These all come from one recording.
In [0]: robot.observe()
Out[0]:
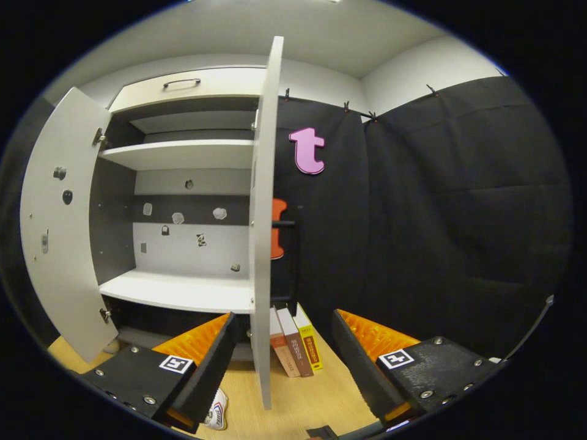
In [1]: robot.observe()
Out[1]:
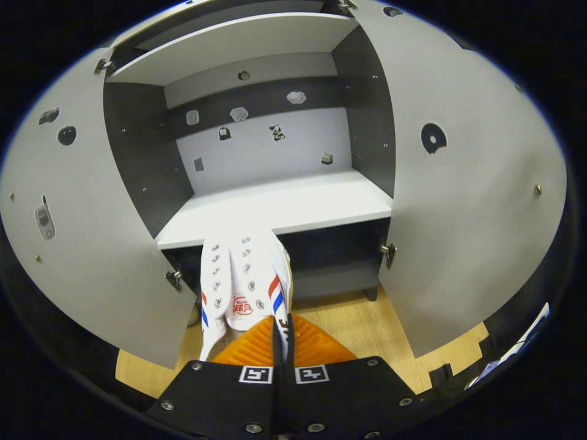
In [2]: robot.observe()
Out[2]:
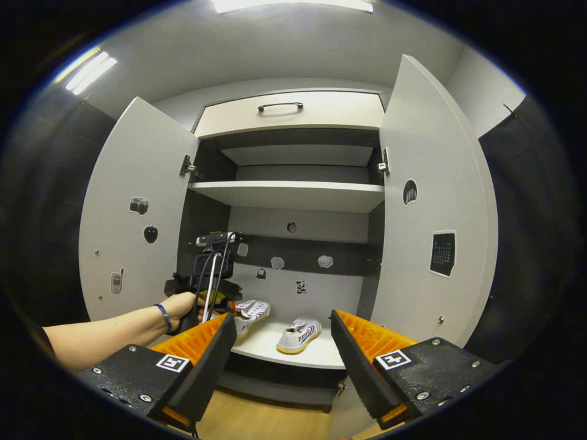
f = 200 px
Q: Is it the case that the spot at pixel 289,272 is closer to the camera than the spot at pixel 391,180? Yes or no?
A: No
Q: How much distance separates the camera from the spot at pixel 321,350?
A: About 16.3 inches.
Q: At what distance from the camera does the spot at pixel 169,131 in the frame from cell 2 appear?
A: About 14.0 inches from the camera.
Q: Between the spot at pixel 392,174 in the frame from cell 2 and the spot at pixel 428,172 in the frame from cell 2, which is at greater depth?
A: The spot at pixel 392,174 in the frame from cell 2 is further.
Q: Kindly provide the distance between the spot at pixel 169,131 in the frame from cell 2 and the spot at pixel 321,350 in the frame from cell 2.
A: The distance is about 29.7 inches.
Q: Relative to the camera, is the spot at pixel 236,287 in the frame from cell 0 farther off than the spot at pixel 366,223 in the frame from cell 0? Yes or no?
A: No
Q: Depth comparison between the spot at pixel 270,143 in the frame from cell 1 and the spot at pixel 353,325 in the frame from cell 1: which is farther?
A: The more distant is the spot at pixel 270,143 in the frame from cell 1.
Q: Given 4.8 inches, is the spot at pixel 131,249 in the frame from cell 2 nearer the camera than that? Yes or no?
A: No
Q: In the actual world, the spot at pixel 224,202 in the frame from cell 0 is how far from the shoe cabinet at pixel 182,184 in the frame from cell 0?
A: That's roughly 7.7 inches.
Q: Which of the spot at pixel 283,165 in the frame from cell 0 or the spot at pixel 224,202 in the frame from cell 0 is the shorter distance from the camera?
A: The spot at pixel 224,202 in the frame from cell 0, it seems.
